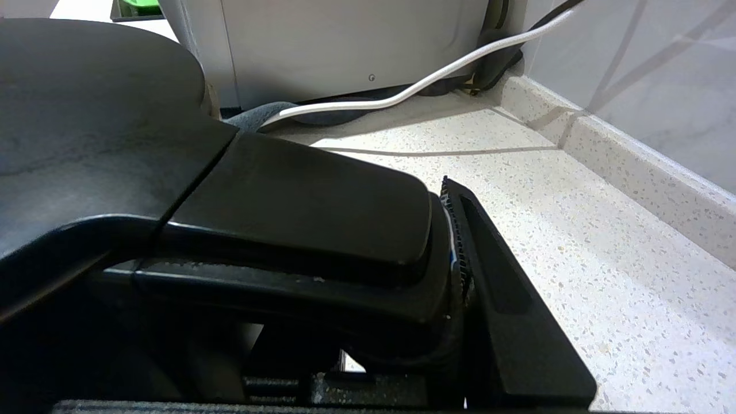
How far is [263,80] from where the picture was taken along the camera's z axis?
0.378 metres

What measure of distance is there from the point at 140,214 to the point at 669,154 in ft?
1.405

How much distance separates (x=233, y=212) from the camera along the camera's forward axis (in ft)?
0.214

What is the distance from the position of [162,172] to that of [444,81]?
470mm

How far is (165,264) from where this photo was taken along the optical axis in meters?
0.061

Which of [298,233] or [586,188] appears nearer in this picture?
[298,233]

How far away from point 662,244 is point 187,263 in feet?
1.281

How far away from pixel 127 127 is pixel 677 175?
415 millimetres

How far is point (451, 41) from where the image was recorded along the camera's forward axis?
1.485ft

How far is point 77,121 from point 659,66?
0.428 meters

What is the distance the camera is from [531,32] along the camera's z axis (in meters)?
0.348

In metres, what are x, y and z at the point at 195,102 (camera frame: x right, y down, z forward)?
(-0.042, -0.025, 0.089)

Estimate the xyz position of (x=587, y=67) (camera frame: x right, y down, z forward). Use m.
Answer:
(0.234, -0.151, 0.398)

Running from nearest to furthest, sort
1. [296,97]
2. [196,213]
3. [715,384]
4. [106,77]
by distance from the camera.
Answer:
[196,213], [106,77], [715,384], [296,97]

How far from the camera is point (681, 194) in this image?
0.329 m

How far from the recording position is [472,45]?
1.557 feet

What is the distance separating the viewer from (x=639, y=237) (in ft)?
1.084

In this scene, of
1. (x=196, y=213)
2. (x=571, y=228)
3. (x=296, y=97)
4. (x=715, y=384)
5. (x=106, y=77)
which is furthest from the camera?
(x=296, y=97)

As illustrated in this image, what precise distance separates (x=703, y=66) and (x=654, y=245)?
15.3cm

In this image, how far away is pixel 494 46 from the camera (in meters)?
0.349

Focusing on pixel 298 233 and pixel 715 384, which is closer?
pixel 298 233

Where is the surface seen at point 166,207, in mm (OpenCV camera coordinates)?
(-34, 0, 62)

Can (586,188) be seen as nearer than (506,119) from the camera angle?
Yes
